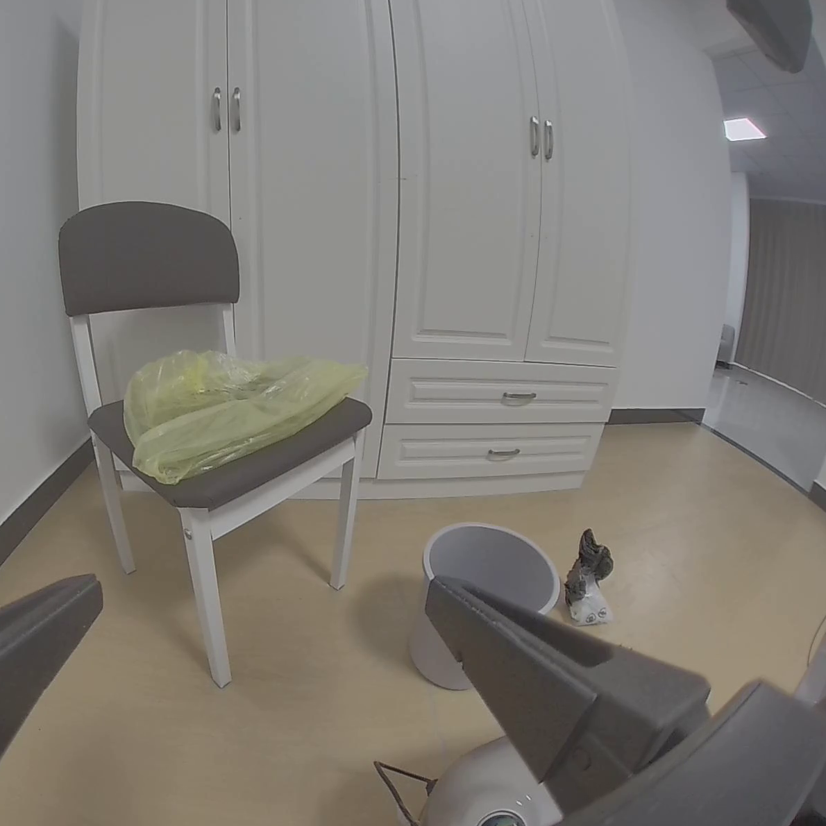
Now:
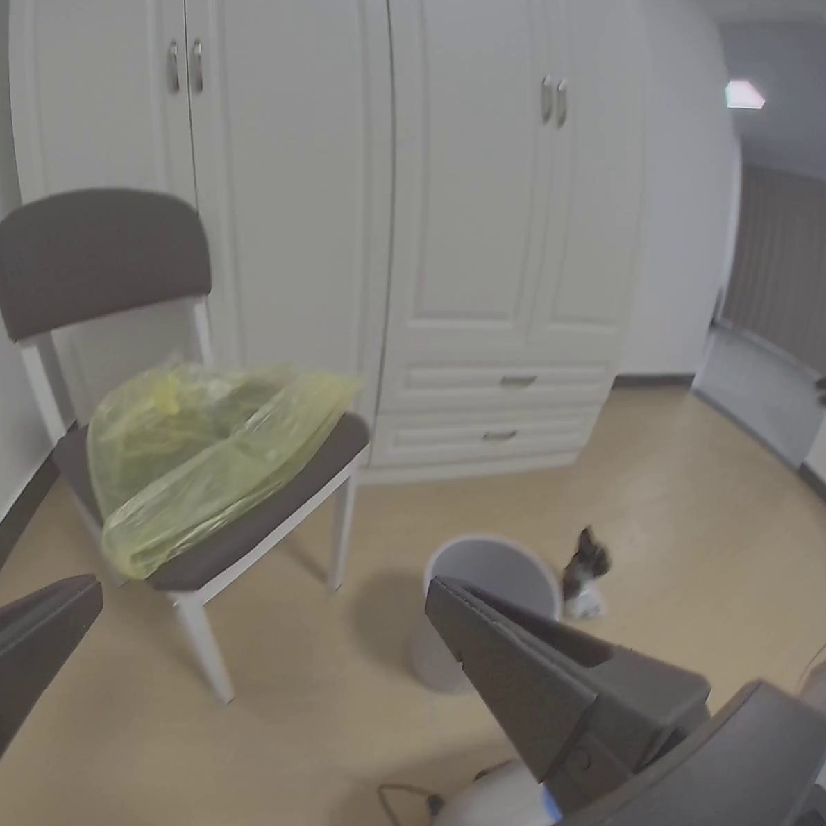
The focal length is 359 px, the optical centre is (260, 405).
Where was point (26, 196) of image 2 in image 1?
[84, 206]
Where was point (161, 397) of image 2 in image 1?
[189, 376]
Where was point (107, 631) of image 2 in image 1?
[111, 611]
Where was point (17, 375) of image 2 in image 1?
[51, 374]
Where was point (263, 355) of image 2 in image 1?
[280, 363]
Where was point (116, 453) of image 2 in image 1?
[149, 409]
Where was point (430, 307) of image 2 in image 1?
[432, 325]
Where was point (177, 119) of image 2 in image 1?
[217, 155]
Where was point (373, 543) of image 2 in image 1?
[378, 549]
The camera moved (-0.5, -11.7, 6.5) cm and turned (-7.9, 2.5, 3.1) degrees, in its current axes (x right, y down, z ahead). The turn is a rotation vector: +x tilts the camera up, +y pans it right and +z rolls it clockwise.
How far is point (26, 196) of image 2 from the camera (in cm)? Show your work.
Match in image 1: (84, 206)
Lens distortion: too large to triangulate
Depth by eye ~ 63.0 cm
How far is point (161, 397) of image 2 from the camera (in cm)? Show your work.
Match in image 1: (189, 376)
Lens distortion: small
Without the rotation = (189, 376) rotated by (7.9, -2.5, -3.1) degrees = (168, 329)
Shift in y = 329 - 397 = -68 px
Pixels from centre = 329 - 405 = -76 px
Depth = (focal length * move down - pixels from centre * move ahead) / shift = (359 * (-11.7) - (-76) * 6.5) / (-68) = (-4200.3 - (-494)) / (-68) = -3706.3 / (-68) = 54.5 cm
